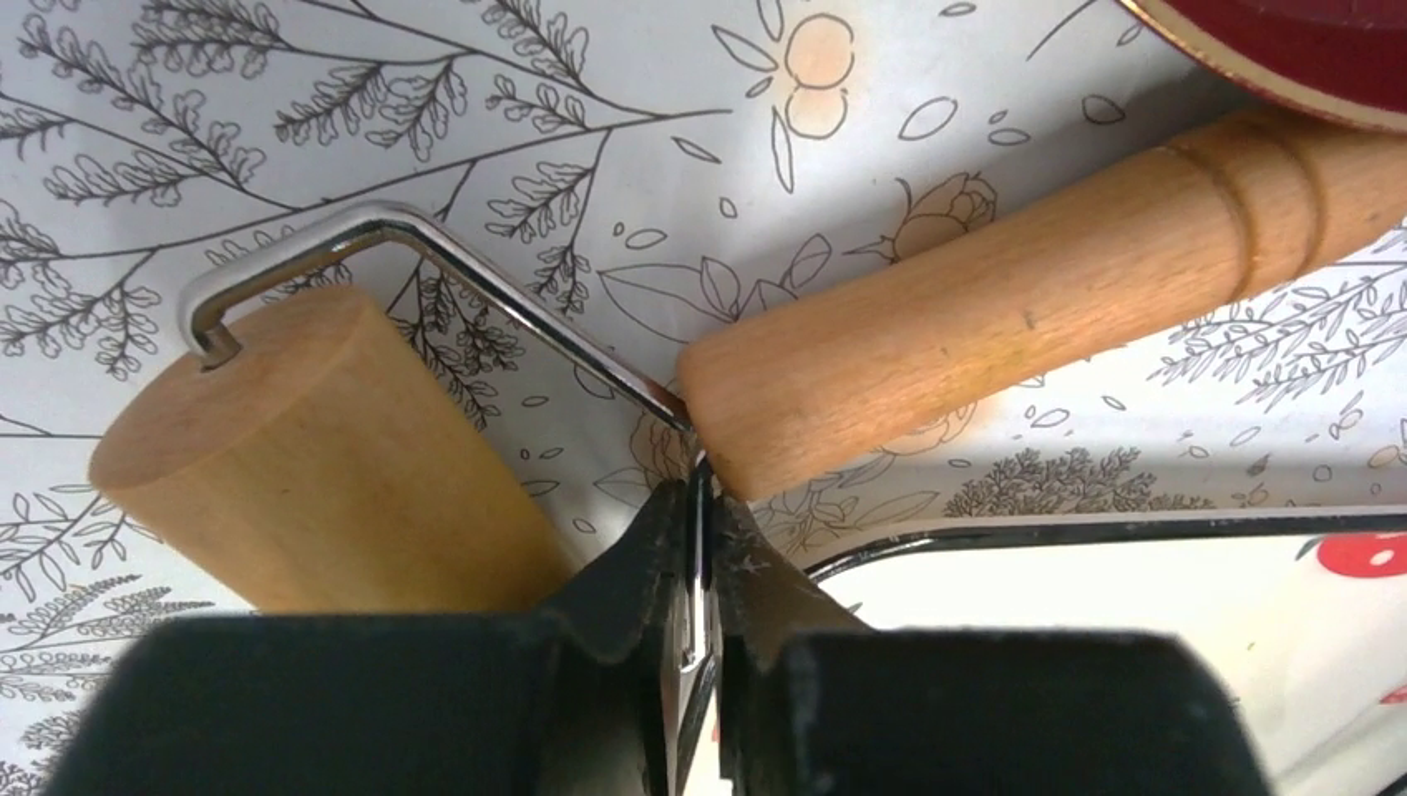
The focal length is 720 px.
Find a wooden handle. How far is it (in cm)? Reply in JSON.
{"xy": [1268, 191], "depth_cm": 10.1}
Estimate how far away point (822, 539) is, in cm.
16.6
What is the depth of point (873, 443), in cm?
11.2
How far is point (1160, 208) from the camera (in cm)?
10.3
